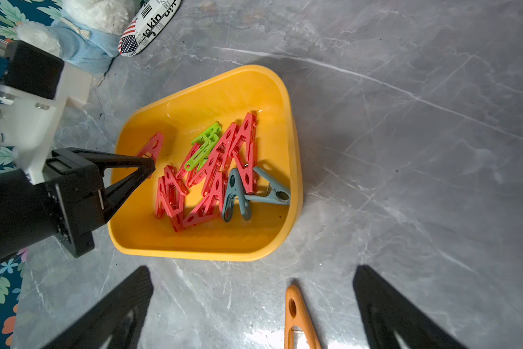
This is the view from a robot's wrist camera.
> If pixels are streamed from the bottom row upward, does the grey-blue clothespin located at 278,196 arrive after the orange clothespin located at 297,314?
yes
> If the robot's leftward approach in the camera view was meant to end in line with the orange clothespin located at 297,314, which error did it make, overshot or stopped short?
overshot
